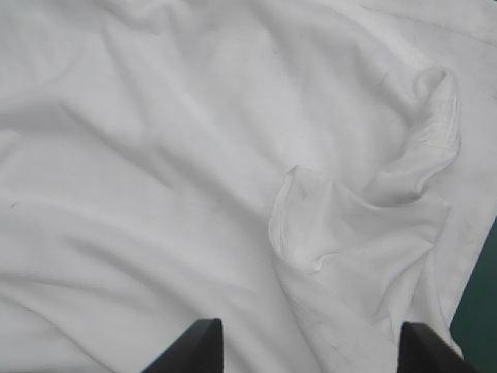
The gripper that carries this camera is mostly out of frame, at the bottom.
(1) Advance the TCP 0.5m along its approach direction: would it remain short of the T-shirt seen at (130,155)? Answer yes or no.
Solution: No.
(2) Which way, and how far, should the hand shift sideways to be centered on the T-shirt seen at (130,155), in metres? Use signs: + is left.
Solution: 0.112
